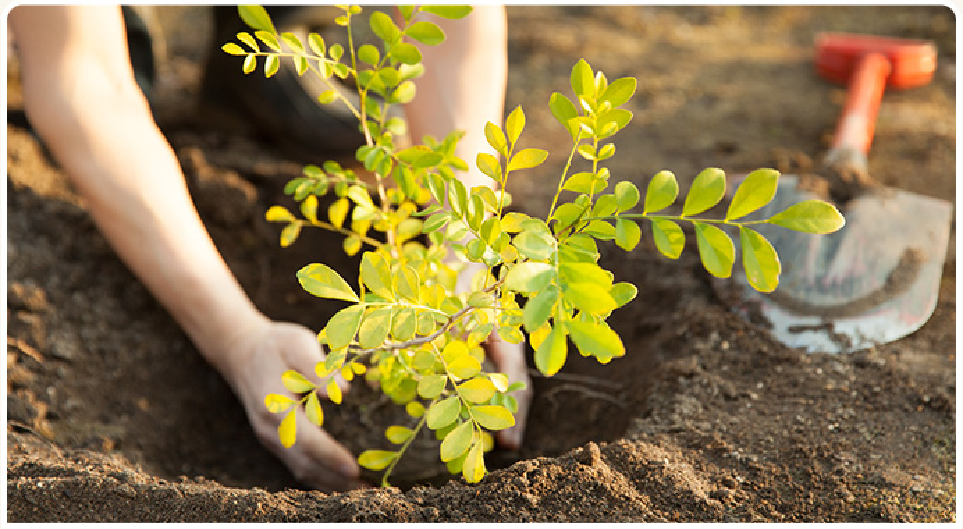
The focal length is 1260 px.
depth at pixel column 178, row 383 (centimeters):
92.2
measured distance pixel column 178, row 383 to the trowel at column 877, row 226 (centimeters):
52.8
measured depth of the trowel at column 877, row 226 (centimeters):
93.7
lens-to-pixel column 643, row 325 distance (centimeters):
90.3
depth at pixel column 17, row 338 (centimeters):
89.4
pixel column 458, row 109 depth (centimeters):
89.0
